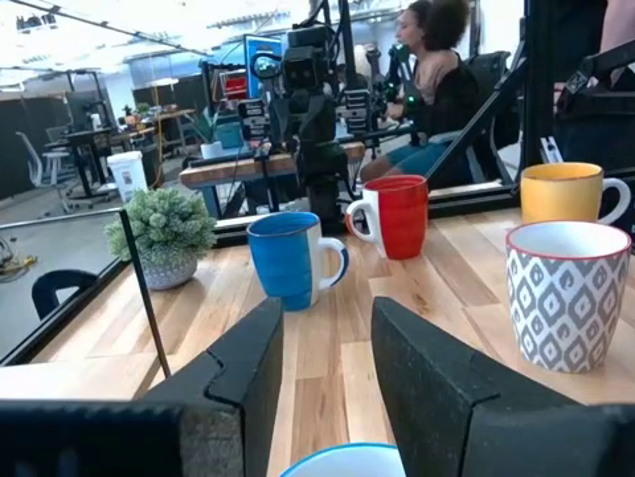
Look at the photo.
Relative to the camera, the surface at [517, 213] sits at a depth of 725 mm.
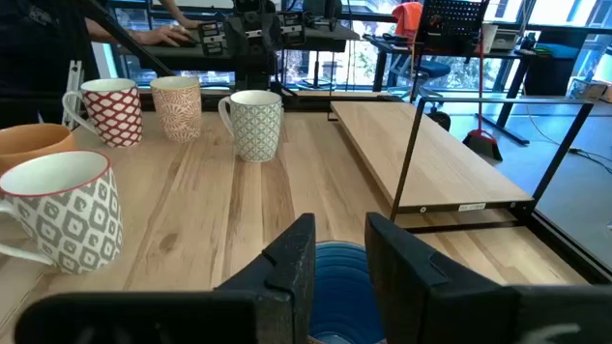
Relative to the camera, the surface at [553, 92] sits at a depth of 3411 mm.
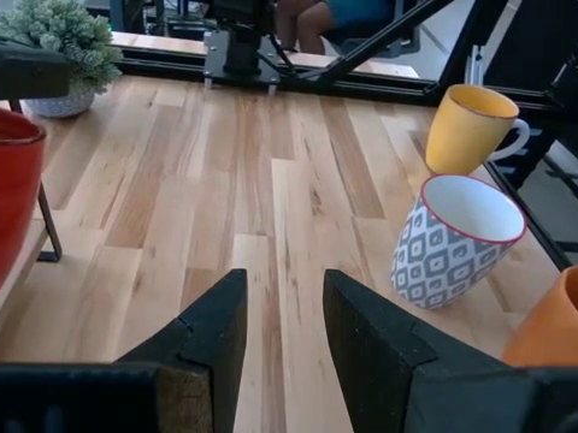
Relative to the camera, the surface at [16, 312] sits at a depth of 297 mm.
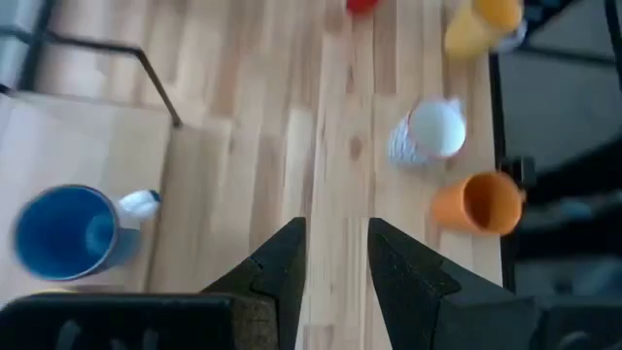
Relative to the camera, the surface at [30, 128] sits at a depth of 387 mm.
